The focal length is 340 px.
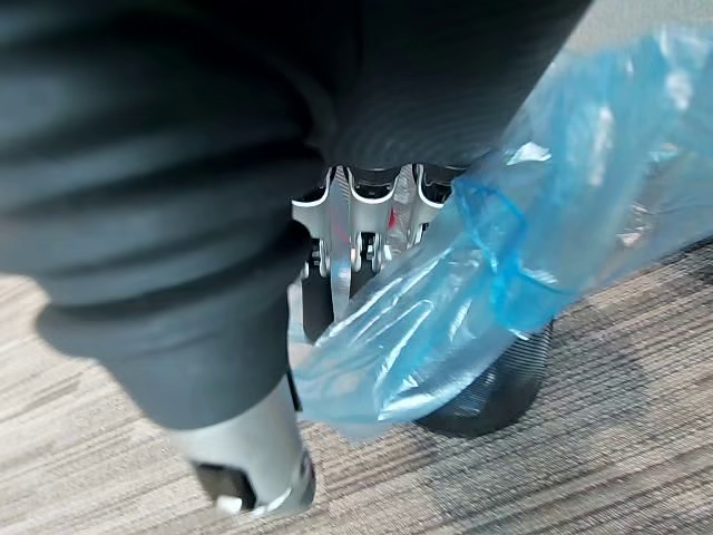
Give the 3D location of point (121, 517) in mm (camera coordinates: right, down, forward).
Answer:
(-290, 308, 435)

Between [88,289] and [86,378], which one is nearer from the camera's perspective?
[88,289]

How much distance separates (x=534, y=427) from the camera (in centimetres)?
32.3

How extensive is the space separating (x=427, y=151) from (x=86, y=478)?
2.179 feet

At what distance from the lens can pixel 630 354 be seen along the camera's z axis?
1.078 feet

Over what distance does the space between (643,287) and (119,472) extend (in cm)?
70.7

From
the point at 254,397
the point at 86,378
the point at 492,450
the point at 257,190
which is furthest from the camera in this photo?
the point at 86,378

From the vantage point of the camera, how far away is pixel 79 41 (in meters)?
0.049

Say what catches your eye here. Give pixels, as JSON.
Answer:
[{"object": "small bin", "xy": [495, 390]}]

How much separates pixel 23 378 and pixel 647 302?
3.624 feet

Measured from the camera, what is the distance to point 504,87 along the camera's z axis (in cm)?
6.4

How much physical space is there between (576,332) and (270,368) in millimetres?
380

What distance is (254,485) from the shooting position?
0.102 m

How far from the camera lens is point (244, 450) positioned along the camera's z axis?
9.9 cm

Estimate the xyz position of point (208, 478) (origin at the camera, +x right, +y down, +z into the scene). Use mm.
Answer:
(-41, 59, 101)

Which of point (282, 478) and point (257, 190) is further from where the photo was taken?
point (282, 478)

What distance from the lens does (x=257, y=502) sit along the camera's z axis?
104 millimetres

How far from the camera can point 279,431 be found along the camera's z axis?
104mm
